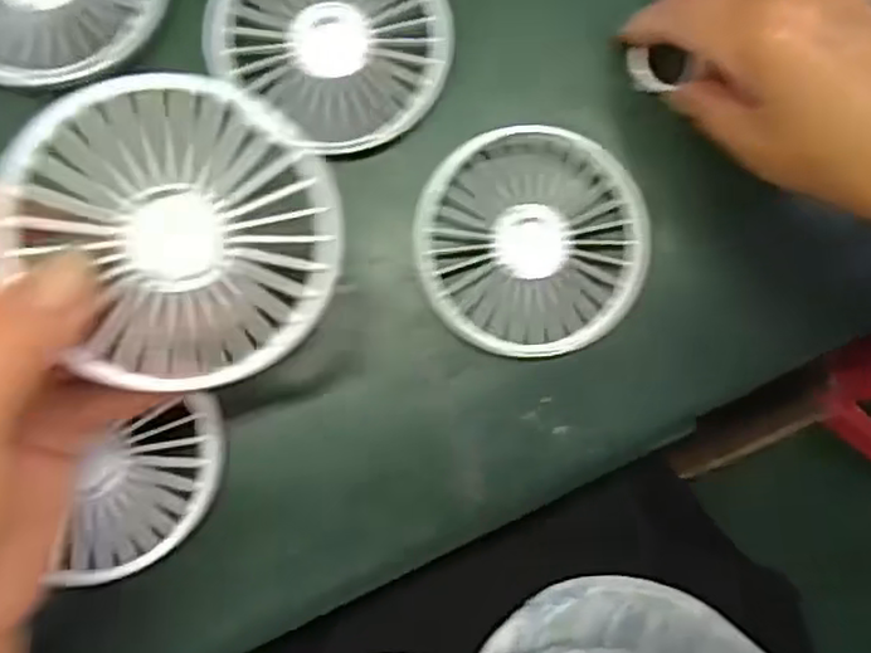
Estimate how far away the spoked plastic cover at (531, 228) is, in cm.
32.0
